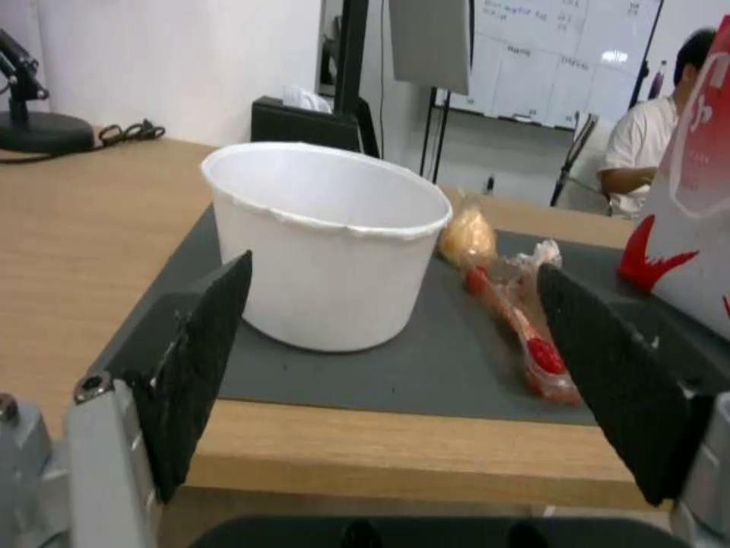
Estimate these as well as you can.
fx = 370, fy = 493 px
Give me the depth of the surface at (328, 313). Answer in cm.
29.6 cm
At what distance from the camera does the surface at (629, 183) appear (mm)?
1841 mm
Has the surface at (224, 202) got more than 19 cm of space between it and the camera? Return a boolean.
true
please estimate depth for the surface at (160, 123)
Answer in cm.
79.5 cm
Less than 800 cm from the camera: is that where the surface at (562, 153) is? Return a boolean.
true
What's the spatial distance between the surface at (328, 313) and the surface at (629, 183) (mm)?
2092 mm
